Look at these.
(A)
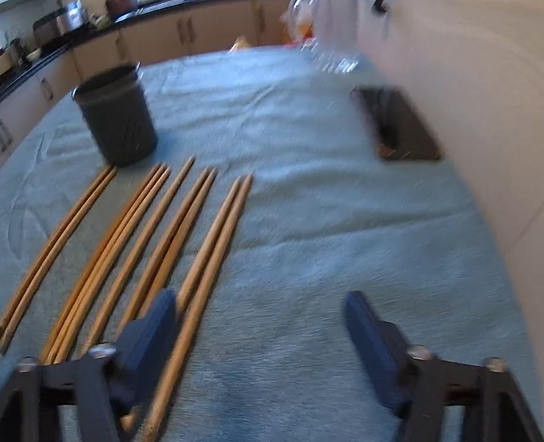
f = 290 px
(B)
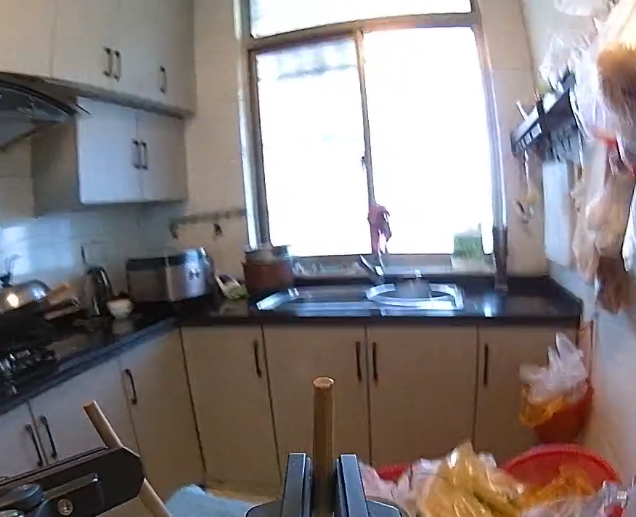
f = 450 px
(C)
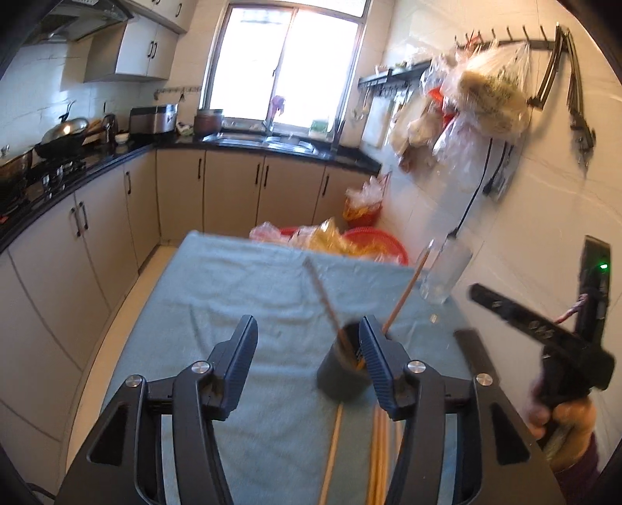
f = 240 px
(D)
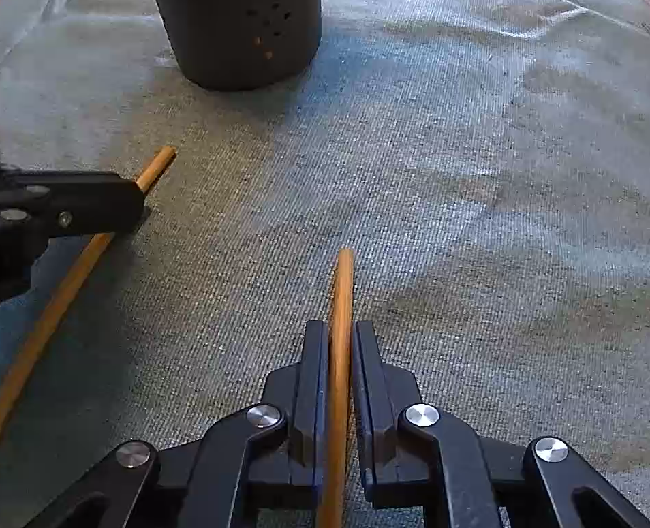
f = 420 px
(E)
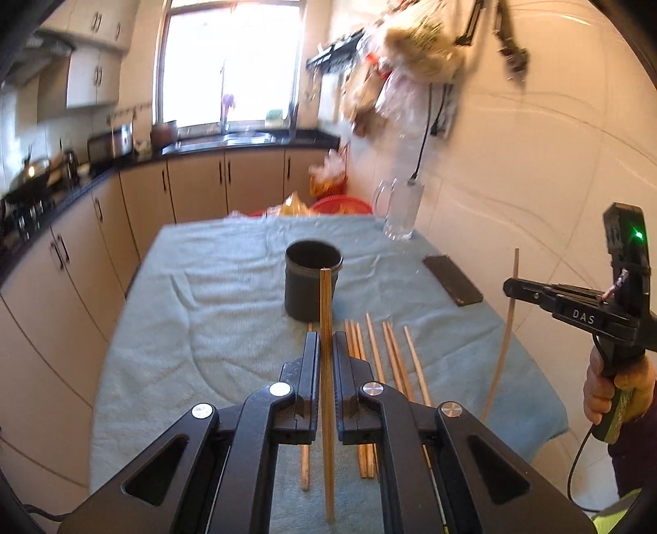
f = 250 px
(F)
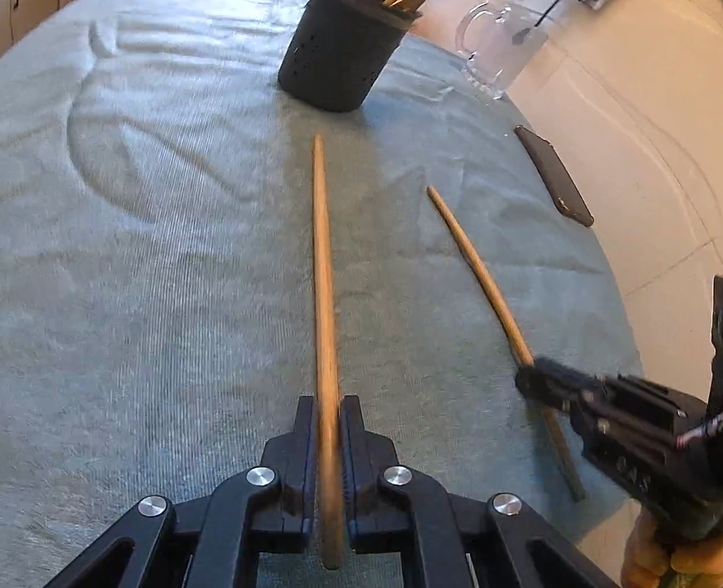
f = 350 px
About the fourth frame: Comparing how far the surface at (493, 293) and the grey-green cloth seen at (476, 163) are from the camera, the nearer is the surface at (493, 293).
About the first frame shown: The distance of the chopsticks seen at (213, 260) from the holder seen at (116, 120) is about 184 mm.
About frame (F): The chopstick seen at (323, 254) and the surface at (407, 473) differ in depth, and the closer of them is the surface at (407, 473).
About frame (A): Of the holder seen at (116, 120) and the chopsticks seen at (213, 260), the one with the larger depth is the holder.
